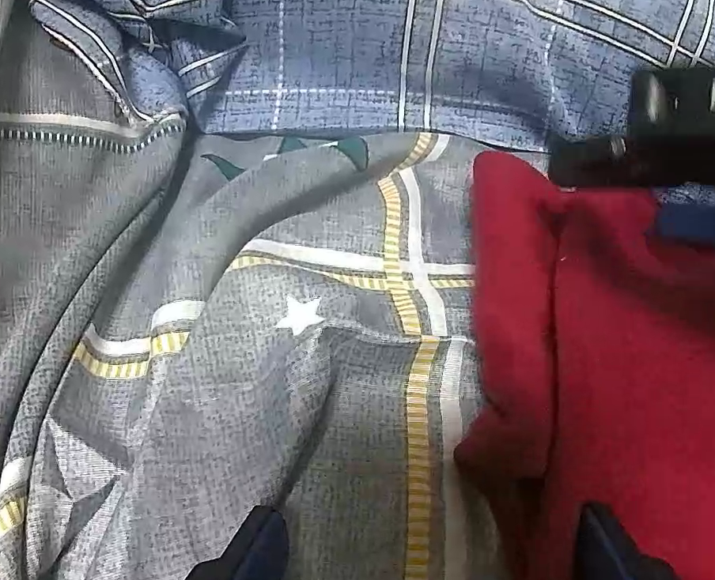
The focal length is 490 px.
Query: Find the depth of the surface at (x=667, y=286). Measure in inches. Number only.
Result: 6
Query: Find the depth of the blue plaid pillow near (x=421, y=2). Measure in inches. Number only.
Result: 9
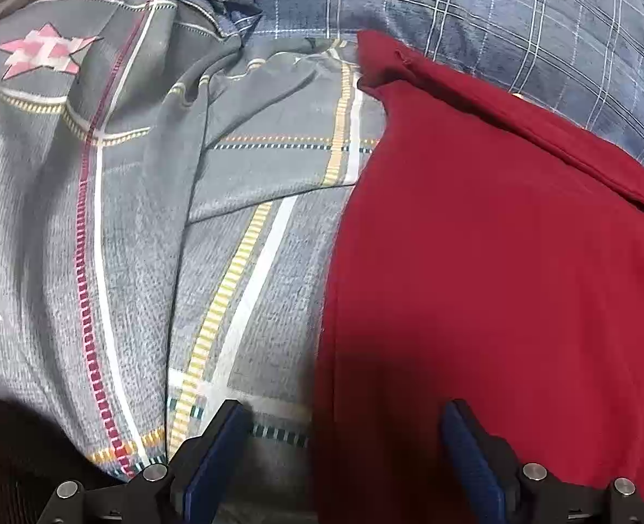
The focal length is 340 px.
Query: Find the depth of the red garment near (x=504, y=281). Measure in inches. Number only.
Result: 6
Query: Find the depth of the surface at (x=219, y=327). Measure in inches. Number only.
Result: 5
